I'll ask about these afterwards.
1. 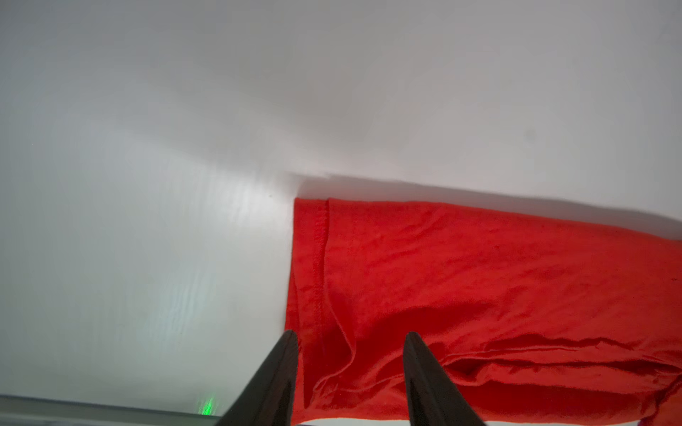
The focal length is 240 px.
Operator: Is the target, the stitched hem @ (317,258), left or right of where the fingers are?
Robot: left
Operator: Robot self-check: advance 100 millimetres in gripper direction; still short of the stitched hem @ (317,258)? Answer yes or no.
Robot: no
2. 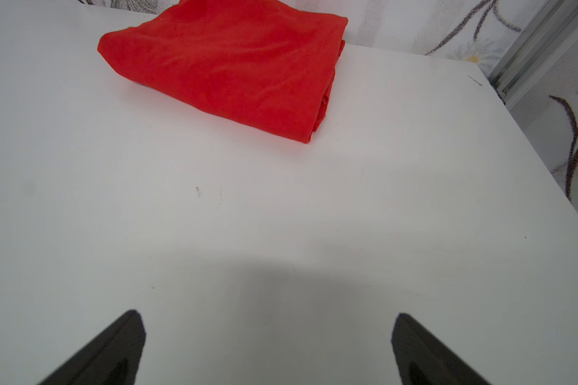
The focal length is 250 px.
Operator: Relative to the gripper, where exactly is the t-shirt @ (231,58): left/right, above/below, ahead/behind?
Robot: left: 35 millimetres / up: 85 millimetres / forward: 241 millimetres
